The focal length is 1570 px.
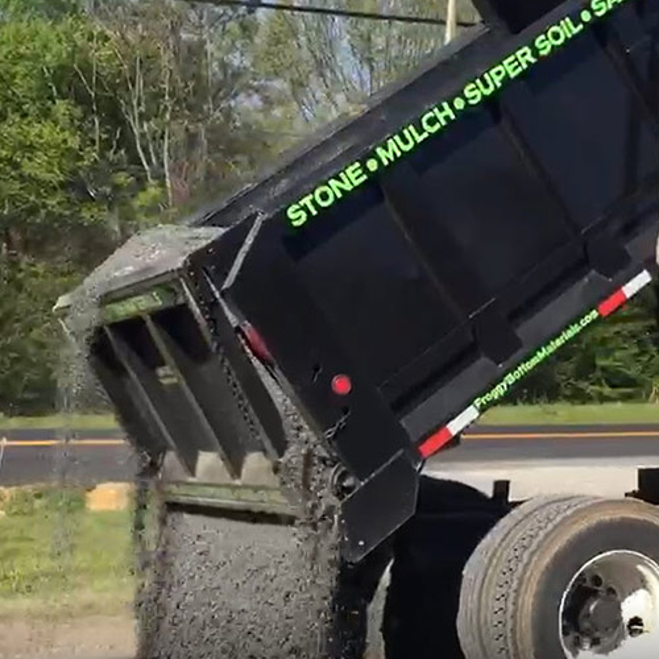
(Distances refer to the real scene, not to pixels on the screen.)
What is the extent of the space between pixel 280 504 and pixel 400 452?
51cm

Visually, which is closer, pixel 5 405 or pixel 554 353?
pixel 554 353

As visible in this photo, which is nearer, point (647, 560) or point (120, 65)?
point (647, 560)

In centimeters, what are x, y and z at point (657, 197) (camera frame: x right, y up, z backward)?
(137, 55, -658)

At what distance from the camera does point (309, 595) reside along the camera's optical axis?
5.92 meters

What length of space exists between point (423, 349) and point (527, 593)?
3.28ft

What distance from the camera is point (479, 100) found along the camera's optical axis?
20.2 feet

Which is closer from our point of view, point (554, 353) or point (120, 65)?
point (554, 353)

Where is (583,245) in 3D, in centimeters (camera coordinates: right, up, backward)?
(103, 34, -640)

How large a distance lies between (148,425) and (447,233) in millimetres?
1699

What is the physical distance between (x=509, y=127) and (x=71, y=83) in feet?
131

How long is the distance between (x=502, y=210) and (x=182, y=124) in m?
36.3

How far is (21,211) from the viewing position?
4130 centimetres

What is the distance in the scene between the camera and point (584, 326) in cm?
647

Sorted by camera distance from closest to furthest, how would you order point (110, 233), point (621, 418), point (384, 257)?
point (384, 257) < point (621, 418) < point (110, 233)

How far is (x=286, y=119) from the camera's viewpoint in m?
40.5

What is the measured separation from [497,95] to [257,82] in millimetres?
37392

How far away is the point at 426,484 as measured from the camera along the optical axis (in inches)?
259

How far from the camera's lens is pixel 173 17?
139ft

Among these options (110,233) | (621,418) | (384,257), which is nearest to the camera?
(384,257)

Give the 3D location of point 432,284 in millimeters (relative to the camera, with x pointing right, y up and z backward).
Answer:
(398, 175, -6045)

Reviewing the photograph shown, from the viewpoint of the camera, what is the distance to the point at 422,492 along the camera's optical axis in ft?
21.4

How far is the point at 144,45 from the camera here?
4243 cm
